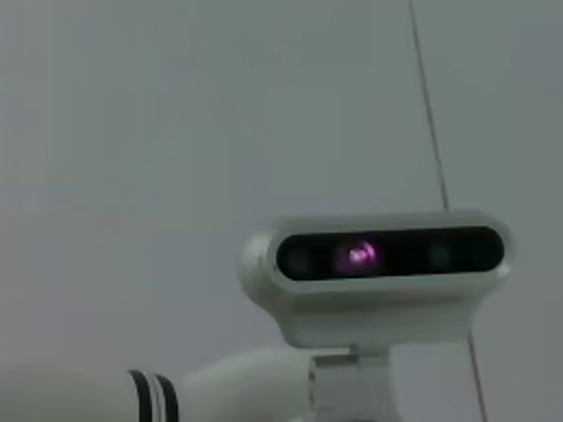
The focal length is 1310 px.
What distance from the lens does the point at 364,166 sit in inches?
31.73

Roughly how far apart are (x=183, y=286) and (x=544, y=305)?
0.221 m

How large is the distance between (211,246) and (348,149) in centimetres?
10.3

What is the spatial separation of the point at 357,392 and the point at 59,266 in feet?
0.987

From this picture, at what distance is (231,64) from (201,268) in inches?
5.02

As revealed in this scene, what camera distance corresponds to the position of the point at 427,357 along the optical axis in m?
0.814

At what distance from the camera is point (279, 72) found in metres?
0.810

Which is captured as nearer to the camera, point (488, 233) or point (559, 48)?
point (488, 233)

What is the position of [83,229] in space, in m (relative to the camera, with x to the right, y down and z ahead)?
(-0.122, 0.011, 0.816)

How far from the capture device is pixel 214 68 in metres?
0.813

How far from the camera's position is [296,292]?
1.775 ft

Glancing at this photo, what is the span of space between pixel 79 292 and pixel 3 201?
74 millimetres

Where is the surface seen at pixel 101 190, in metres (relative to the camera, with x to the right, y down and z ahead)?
(-0.111, -0.013, 0.815)

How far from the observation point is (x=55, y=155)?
81.8cm

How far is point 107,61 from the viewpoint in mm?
818

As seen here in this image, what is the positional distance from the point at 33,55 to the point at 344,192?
0.694 ft

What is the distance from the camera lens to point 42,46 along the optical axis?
82.0 cm

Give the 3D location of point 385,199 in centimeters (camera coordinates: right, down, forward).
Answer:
(6.4, -0.7, 81.1)

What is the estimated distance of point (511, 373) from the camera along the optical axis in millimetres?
807
